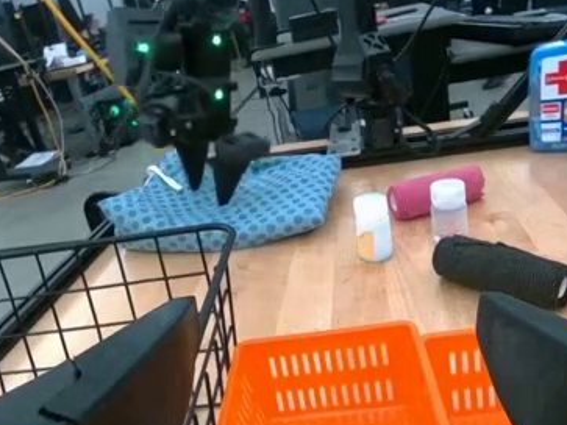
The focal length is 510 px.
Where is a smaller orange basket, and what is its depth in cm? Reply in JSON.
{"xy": [331, 422], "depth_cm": 31.8}
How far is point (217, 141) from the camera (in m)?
0.534
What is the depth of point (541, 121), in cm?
63.9
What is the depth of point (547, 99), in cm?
62.6
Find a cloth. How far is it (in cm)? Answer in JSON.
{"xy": [280, 202], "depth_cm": 58.0}
